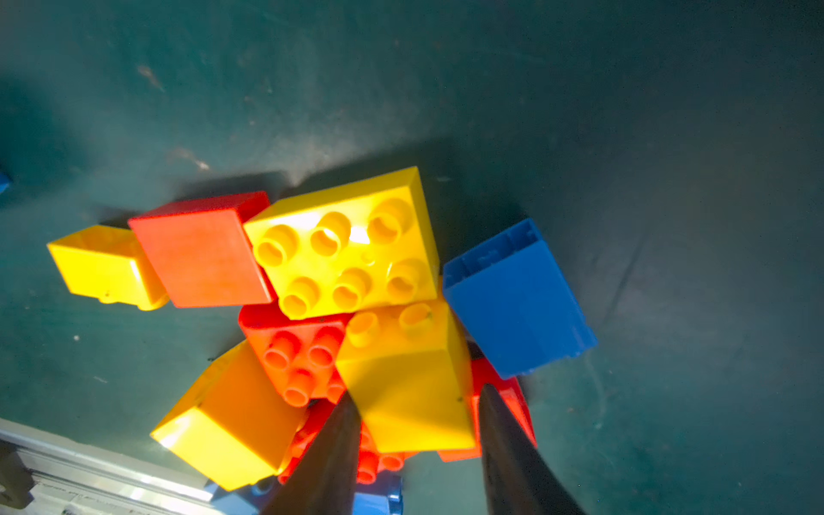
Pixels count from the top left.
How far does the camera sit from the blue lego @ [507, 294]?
I'd estimate 80 mm.
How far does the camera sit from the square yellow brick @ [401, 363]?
I'd estimate 78 mm.
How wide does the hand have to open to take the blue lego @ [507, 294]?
Something like 29 mm.
